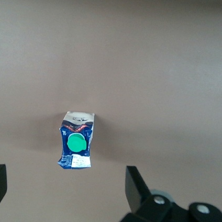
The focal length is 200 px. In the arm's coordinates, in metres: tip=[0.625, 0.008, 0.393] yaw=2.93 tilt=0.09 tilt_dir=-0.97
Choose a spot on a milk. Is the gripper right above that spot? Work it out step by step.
Milk: at (76, 146)
Where the gripper would land: (85, 111)
Gap right in the image ≈ -0.010 m
Gap up in the image ≈ -0.043 m
Image right, in the arm's axes = (cos(yaw), sin(yaw)) = (cos(2.93), sin(2.93)) = (-0.978, 0.210)
Image up, in the arm's axes = (-sin(yaw), cos(yaw)) = (-0.210, -0.978)
Move = gap right × image right + gap up × image up = -0.010 × (-0.978, 0.210) + (-0.043) × (-0.210, -0.978) = (0.019, 0.040) m
Target = tip + move = (0.625, 0.008) + (0.019, 0.040) = (0.644, 0.048) m
Length of the move = √(0.019² + 0.040²) = 0.044 m
Lined up (within 0.02 m)? 0.044 ≥ 0.02, so no
